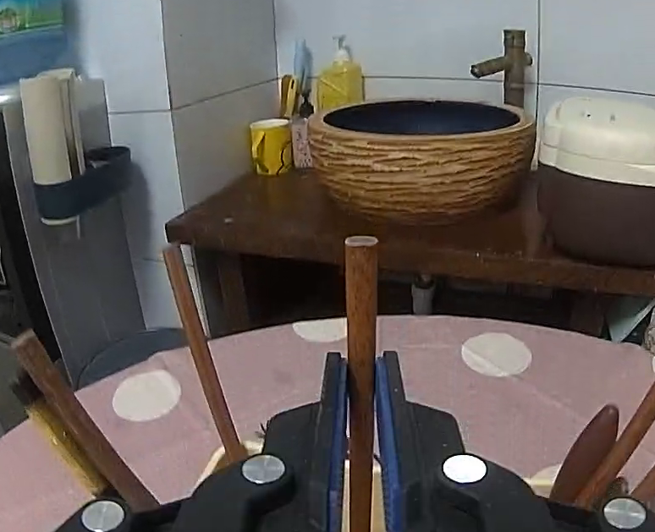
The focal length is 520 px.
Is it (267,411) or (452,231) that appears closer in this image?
(267,411)

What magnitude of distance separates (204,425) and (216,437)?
0.76 inches

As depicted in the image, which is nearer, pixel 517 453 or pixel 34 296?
pixel 517 453

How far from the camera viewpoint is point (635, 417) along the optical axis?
135 millimetres

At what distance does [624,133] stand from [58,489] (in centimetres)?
68.1

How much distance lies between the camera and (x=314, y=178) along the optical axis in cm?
102.1

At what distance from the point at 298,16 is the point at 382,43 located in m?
0.207

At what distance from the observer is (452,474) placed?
79mm

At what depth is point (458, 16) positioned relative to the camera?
3.145 ft

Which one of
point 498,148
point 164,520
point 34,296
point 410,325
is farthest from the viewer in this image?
point 34,296

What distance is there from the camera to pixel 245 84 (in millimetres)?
1036

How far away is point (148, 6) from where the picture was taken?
2.505 ft

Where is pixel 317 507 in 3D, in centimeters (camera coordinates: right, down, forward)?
(-0.2, 3.8, 7.6)

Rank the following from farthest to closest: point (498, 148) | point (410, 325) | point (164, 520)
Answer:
point (498, 148) > point (410, 325) > point (164, 520)

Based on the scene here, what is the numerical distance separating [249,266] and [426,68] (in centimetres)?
56.1

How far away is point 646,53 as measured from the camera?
844 mm

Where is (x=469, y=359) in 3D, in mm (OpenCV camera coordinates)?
(133, 89, 476)

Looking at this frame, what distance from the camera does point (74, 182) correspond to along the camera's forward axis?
0.737 metres

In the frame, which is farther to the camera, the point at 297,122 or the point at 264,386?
the point at 297,122

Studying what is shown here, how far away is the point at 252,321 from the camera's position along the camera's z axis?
0.920 meters

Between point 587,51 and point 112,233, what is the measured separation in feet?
3.339

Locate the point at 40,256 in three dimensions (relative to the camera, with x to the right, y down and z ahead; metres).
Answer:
(-0.490, -0.010, 0.790)

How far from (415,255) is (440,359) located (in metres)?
0.254
